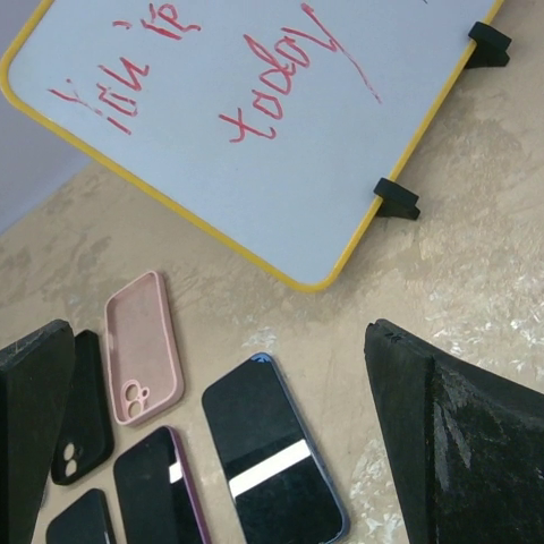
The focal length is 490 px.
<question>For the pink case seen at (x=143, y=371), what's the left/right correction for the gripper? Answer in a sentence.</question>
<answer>The left/right gap between the gripper fingers and the pink case seen at (x=143, y=371) measures 75 mm to the left.</answer>
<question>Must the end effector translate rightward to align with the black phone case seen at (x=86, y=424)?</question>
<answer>No.</answer>
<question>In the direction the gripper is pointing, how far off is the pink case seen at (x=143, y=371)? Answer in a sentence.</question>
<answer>The along-axis distance from the fingertips to the pink case seen at (x=143, y=371) works out to 141 mm.</answer>
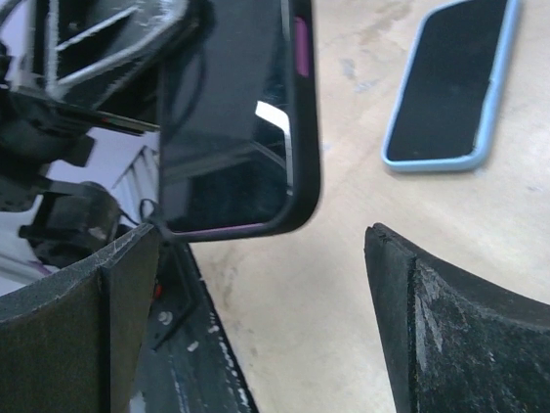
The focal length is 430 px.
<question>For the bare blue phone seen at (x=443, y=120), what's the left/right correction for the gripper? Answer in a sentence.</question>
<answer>The left/right gap between the gripper fingers and the bare blue phone seen at (x=443, y=120) measures 126 mm to the right.</answer>
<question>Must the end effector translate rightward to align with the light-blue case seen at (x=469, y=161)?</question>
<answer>Yes.</answer>
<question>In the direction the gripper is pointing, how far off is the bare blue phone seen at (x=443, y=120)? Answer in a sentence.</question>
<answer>The along-axis distance from the fingertips to the bare blue phone seen at (x=443, y=120) works out to 140 mm.</answer>
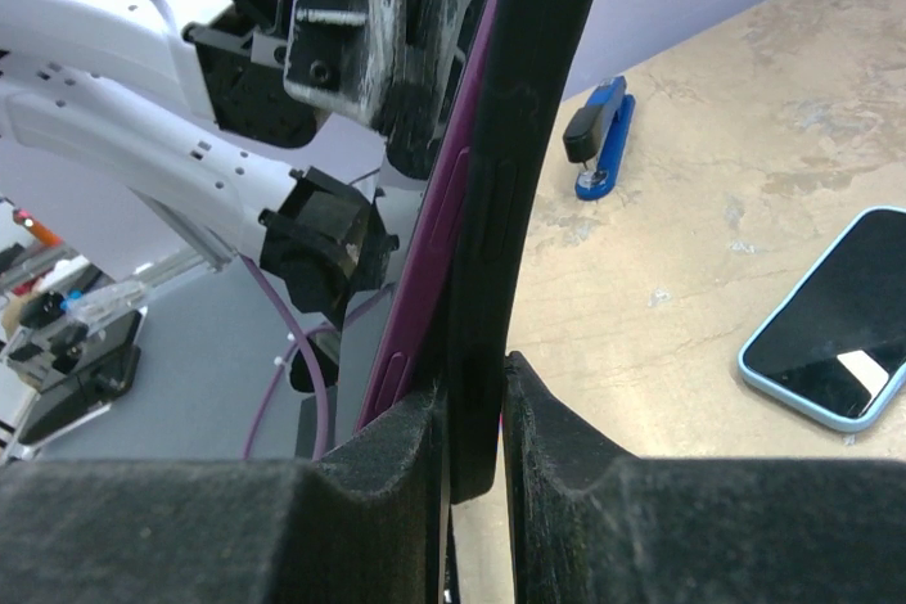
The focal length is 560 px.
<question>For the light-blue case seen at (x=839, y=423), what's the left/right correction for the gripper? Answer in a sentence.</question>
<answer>The left/right gap between the gripper fingers and the light-blue case seen at (x=839, y=423) measures 184 mm to the right.</answer>
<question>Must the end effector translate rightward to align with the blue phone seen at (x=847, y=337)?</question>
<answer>Yes.</answer>
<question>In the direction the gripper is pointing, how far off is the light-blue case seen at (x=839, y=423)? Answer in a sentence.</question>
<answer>The along-axis distance from the fingertips to the light-blue case seen at (x=839, y=423) works out to 48 mm.</answer>
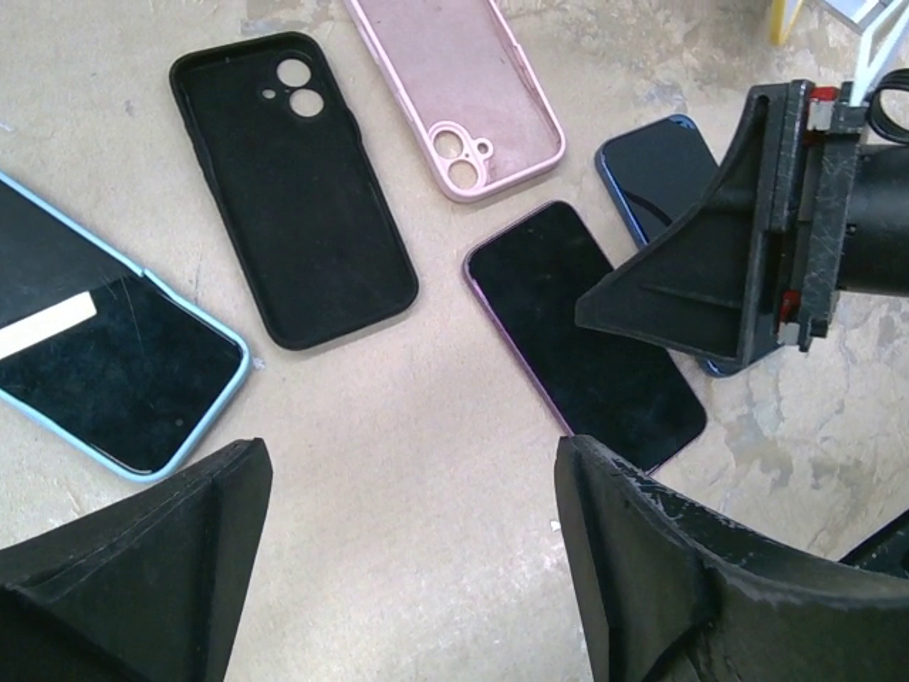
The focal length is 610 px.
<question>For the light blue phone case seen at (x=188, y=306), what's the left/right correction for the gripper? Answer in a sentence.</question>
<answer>The left/right gap between the gripper fingers and the light blue phone case seen at (x=188, y=306) measures 106 mm to the left.</answer>
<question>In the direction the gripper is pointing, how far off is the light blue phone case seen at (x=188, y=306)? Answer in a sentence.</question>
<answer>The along-axis distance from the fingertips to the light blue phone case seen at (x=188, y=306) works out to 112 mm.</answer>
